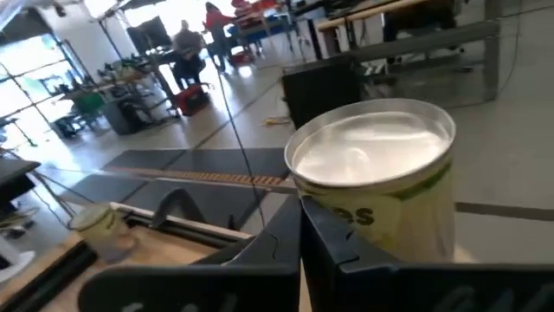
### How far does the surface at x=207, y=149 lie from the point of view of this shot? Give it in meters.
3.064 m

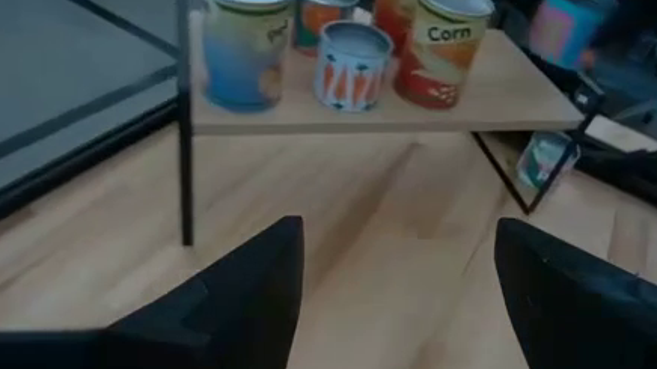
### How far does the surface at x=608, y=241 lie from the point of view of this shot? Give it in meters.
0.585 m

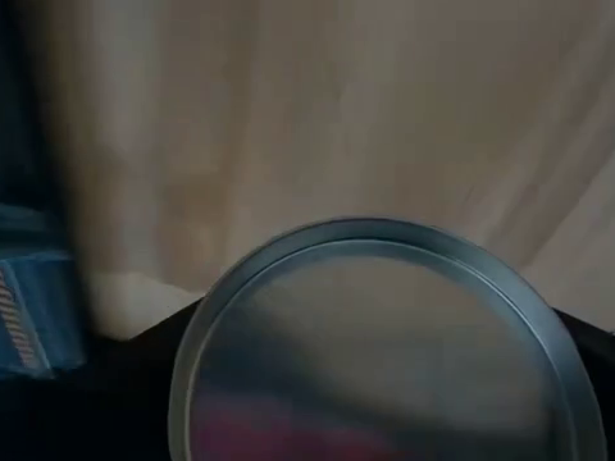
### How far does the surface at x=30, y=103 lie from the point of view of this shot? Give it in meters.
0.148 m

